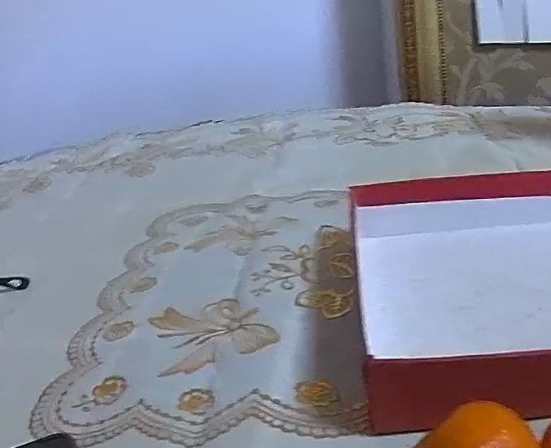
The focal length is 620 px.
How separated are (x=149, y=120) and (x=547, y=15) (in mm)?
700

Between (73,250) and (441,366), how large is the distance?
32.6cm

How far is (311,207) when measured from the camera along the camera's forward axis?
0.45 metres

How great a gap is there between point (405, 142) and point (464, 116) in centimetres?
13.7

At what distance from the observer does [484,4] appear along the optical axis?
92.3 cm

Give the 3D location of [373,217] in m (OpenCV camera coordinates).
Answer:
(0.060, -0.005, 0.378)

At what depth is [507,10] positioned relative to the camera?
3.041 feet

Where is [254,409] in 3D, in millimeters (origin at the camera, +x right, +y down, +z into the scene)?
(-9, 75, 241)

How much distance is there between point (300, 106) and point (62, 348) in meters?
0.81

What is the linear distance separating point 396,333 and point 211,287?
0.392ft

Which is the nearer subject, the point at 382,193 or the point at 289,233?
the point at 382,193

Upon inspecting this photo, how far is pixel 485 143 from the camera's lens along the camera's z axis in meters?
0.56

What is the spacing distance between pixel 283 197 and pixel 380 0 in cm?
65.3

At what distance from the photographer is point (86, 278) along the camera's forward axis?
15.55 inches

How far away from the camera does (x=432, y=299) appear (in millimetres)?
302

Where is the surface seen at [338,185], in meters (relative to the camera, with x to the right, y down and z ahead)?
(0.050, -0.031, 0.489)

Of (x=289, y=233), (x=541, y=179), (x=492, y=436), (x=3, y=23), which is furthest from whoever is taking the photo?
(x=3, y=23)

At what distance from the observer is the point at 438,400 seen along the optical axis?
0.680 feet

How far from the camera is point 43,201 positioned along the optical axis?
1.908 feet

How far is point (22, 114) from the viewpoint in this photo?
3.348 feet

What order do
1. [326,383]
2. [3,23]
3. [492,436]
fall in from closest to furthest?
[492,436]
[326,383]
[3,23]

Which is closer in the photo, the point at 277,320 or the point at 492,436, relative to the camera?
the point at 492,436

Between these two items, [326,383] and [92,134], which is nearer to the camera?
[326,383]
